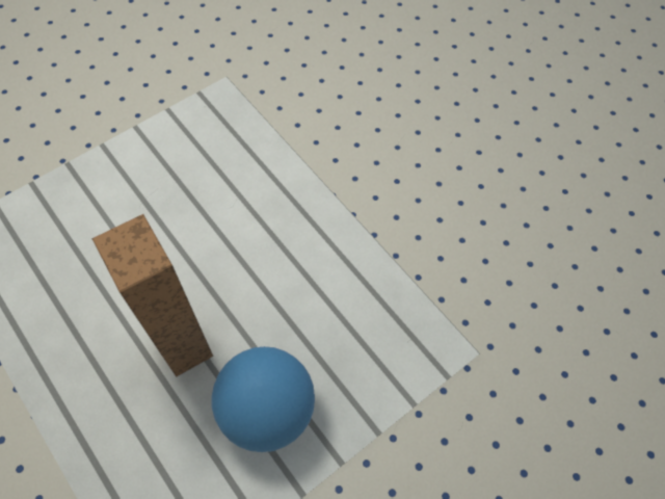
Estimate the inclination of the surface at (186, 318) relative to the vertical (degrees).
0°
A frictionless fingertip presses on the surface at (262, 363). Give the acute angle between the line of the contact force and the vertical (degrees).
26°
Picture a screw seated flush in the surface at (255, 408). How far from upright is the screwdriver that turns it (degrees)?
24°
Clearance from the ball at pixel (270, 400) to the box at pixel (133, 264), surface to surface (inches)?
0.9 inches
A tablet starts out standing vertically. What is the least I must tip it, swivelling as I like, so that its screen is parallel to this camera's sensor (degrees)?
62°
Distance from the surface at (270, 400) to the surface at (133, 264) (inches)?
4.6 inches
